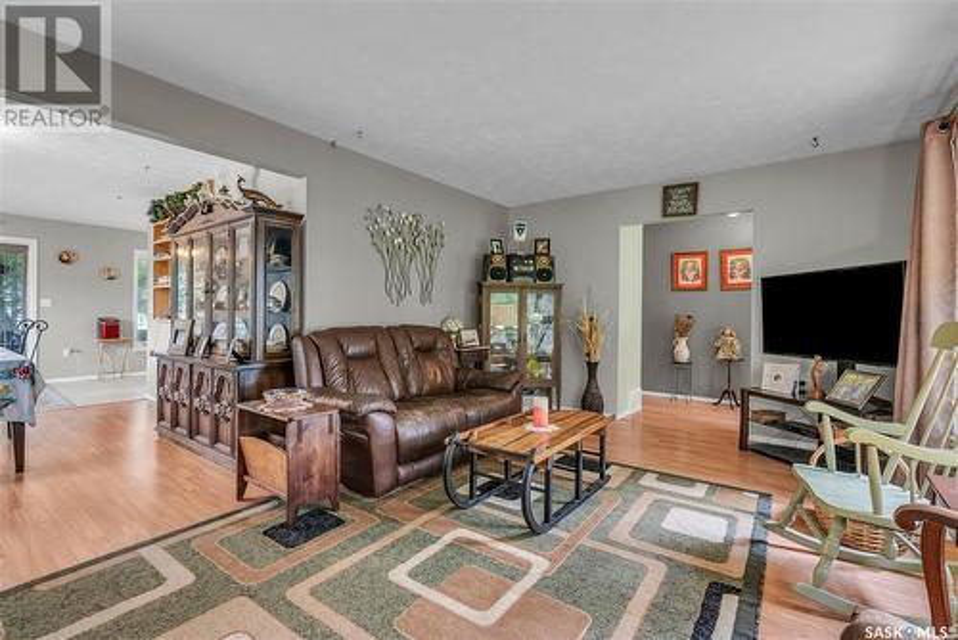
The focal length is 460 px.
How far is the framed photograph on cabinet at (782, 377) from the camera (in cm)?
367.8
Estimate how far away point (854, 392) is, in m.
3.033
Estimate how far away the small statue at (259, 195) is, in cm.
331.2
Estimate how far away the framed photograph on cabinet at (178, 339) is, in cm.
393.2
